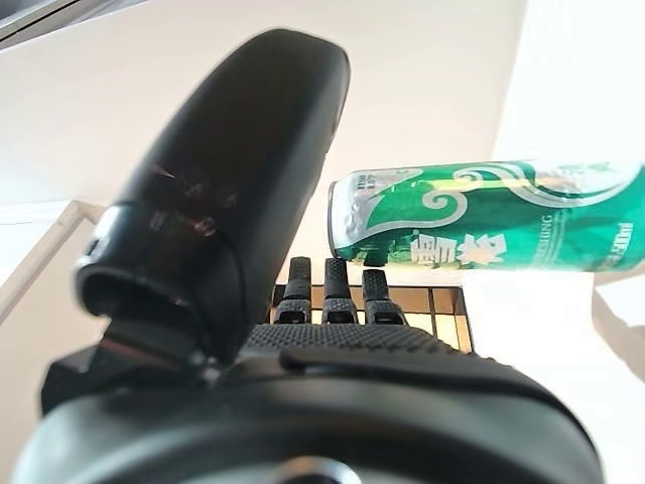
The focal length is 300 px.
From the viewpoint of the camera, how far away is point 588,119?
189mm

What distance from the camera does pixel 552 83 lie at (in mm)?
230

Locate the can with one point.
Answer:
(484, 230)

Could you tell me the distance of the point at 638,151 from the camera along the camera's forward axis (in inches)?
5.79

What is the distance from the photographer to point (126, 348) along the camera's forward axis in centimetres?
5.2
